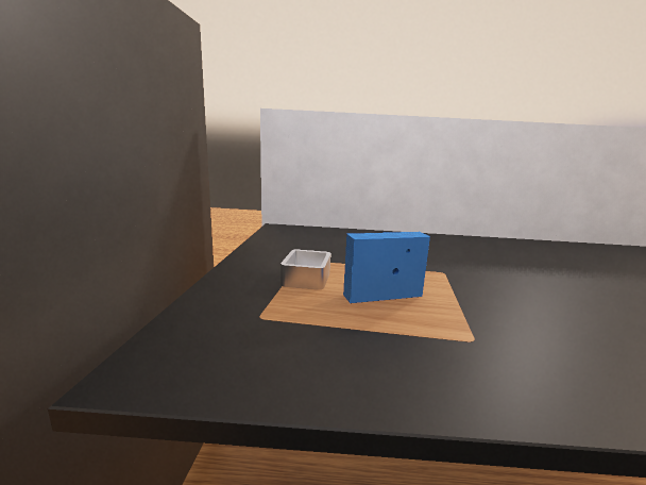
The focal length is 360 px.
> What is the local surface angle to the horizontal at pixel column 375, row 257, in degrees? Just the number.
90
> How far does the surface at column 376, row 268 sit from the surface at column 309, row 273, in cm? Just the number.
12
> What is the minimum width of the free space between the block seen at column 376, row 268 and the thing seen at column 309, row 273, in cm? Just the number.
4
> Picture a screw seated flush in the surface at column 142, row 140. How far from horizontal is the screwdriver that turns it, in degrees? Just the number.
0
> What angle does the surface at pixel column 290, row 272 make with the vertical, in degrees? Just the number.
0
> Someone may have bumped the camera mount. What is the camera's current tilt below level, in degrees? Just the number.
15
